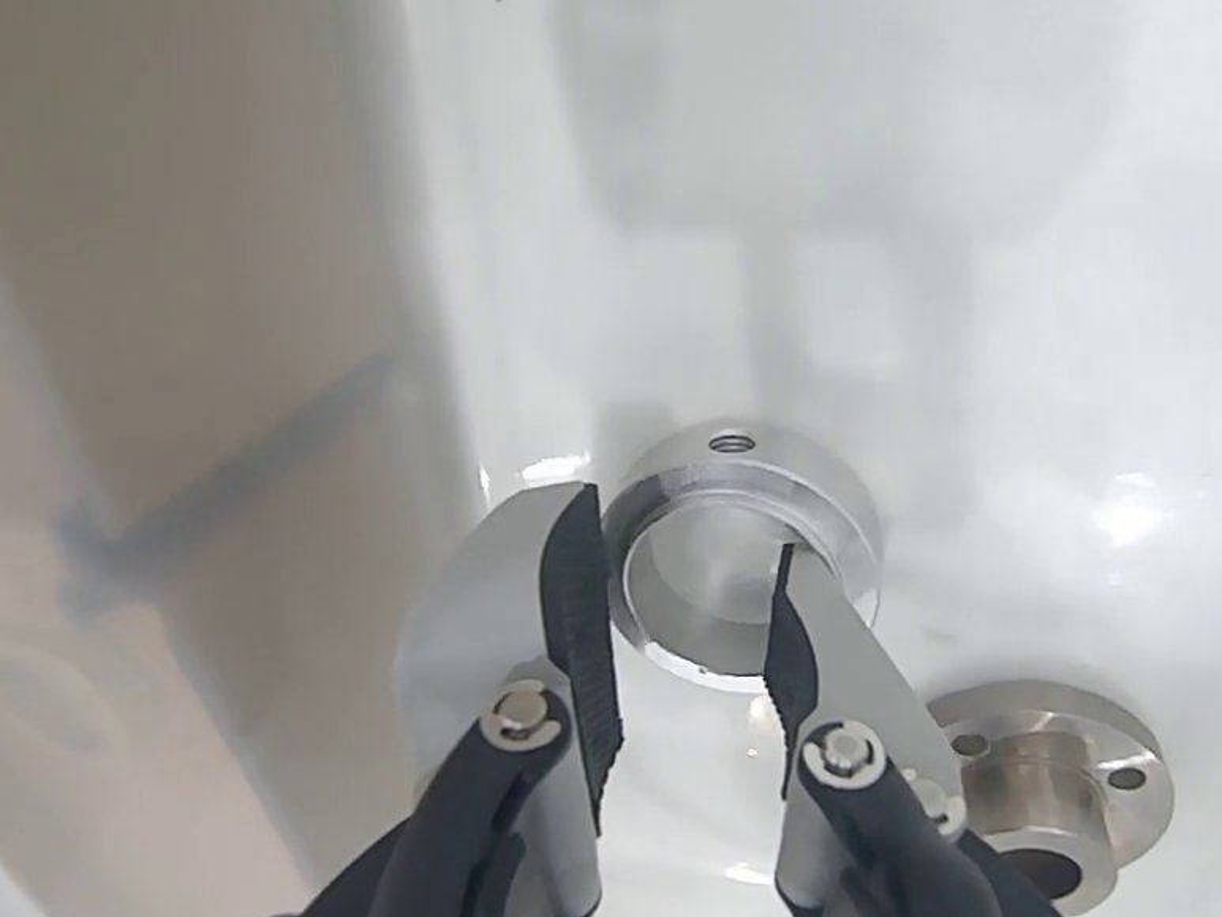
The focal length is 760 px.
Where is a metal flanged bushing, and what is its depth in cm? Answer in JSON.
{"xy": [1063, 780], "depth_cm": 13.4}
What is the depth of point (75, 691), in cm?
7.4
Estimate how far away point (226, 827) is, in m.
0.098
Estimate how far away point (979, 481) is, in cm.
12.3
